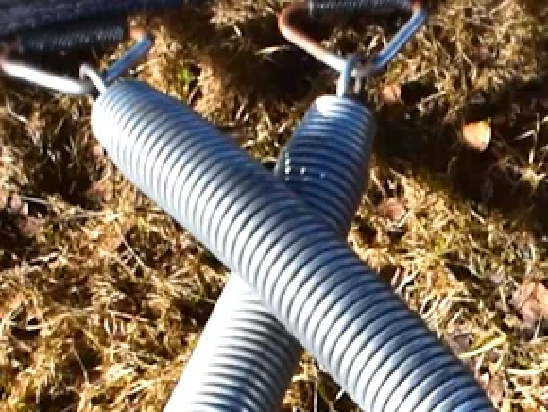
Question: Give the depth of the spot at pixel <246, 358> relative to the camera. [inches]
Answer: approximately 20.9 in

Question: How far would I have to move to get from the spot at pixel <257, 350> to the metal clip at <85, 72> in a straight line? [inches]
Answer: approximately 3.7 in

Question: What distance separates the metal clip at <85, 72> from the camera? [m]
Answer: approximately 0.526 m

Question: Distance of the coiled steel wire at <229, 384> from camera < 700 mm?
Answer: yes

